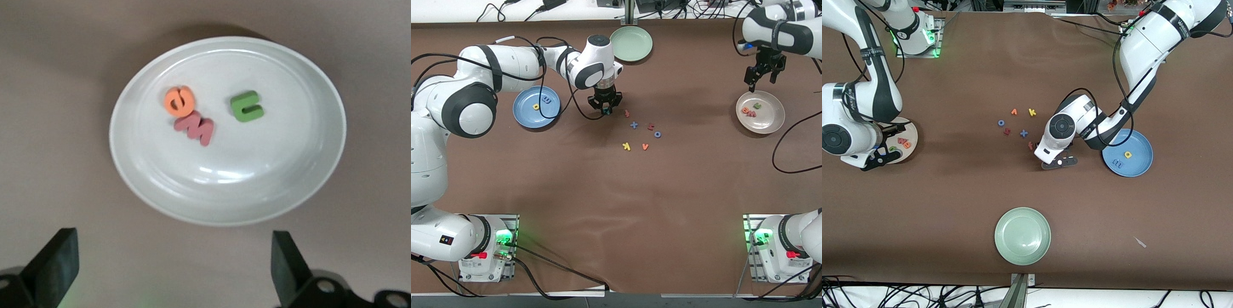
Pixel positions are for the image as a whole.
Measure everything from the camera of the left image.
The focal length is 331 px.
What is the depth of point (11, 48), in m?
0.261
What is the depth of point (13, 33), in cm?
25.4
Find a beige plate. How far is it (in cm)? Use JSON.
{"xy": [265, 167], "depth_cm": 31.8}
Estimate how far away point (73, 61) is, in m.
0.266
